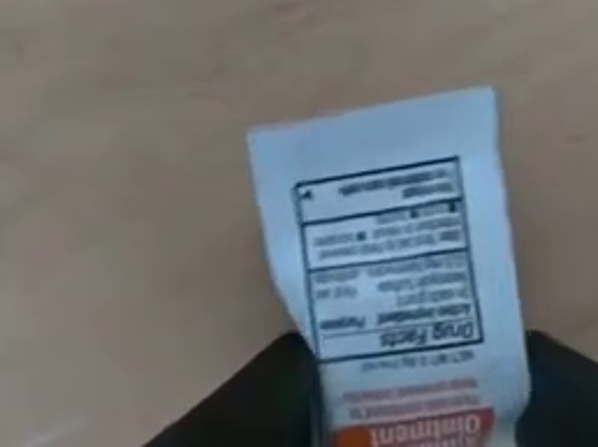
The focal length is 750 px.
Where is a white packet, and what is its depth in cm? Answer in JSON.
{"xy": [385, 290], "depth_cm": 9.6}
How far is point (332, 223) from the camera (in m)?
0.094
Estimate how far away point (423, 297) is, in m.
0.096
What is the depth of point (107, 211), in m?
0.097
